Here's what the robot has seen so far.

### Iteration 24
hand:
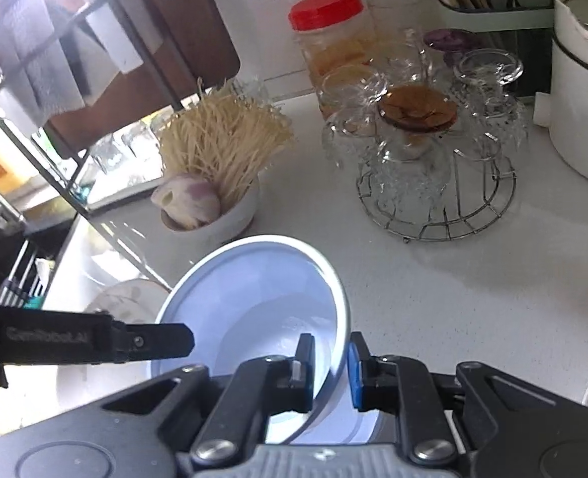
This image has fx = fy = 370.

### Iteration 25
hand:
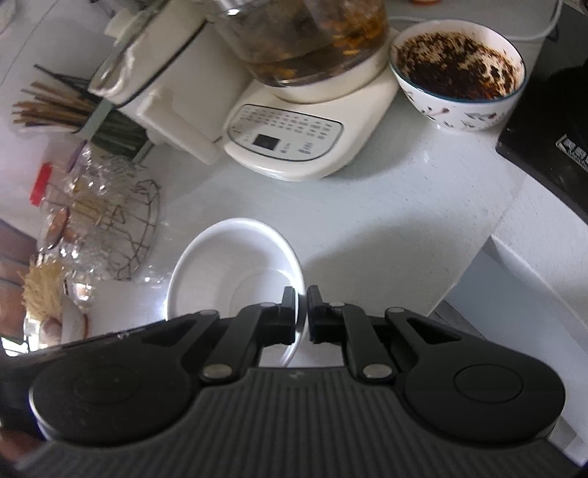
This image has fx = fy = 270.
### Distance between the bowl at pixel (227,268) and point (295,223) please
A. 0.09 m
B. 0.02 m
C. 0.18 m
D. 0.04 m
A. 0.09 m

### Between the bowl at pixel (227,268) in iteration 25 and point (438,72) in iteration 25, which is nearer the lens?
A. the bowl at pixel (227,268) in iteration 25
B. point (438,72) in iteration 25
A. the bowl at pixel (227,268) in iteration 25

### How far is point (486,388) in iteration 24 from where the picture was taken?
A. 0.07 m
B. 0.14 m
A. 0.07 m

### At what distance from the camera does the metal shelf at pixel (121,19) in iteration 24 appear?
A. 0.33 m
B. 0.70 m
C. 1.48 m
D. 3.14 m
A. 0.33 m

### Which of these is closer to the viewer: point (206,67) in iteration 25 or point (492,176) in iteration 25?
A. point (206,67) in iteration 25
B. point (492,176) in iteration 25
B. point (492,176) in iteration 25

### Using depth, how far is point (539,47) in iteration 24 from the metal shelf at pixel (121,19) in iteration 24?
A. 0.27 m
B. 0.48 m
B. 0.48 m

